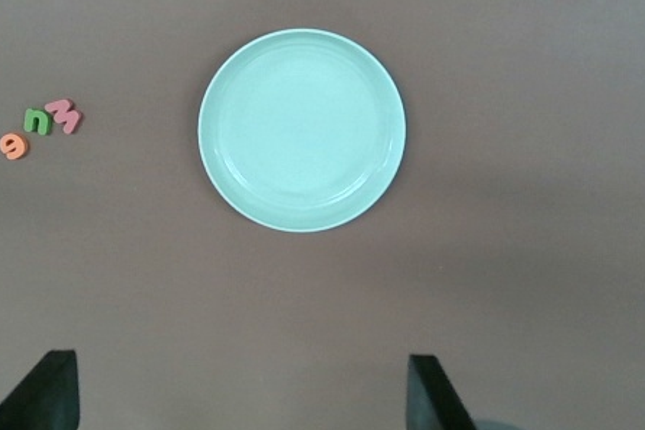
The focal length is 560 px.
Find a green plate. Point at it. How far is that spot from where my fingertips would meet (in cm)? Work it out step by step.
Where the fingertips would meet: pixel (247, 367), depth: about 16.4 cm
Green plate: pixel (302, 131), depth: about 55.7 cm
Forward = object depth - fingertip depth = 55.7 - 16.4 = 39.3 cm
Right of the fingertips: about 2.8 cm
Down from the fingertips: about -9.1 cm
Straight-line distance = sqrt(forward^2 + right^2 + down^2) = sqrt(39.3^2 + 2.8^2 + (-9.1)^2) = 40.4 cm
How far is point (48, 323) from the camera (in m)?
0.624
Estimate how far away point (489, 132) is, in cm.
55.5
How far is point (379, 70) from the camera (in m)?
0.519
